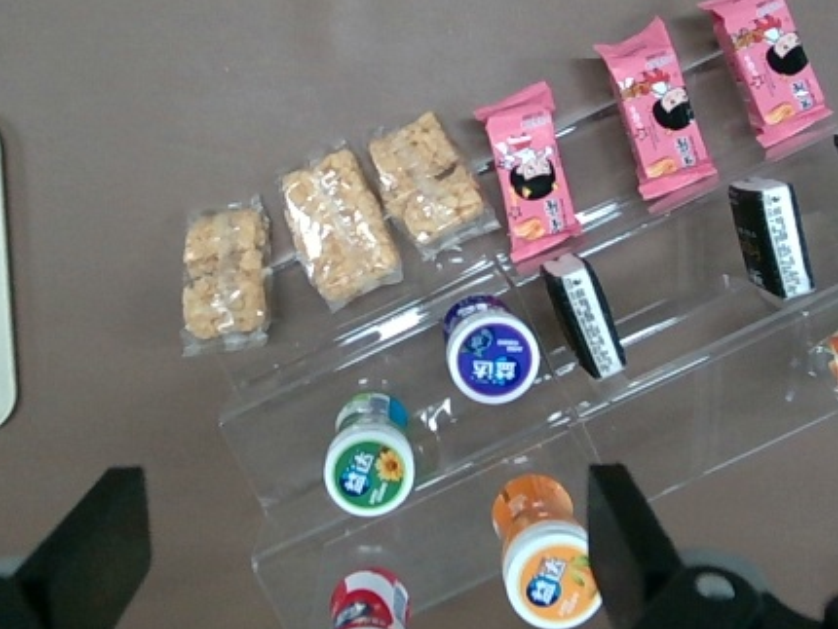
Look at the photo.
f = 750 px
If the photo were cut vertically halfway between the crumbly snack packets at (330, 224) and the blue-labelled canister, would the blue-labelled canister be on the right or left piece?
right
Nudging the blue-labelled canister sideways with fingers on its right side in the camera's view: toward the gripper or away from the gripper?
toward the gripper
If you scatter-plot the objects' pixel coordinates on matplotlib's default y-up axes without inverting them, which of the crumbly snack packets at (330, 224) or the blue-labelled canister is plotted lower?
the crumbly snack packets
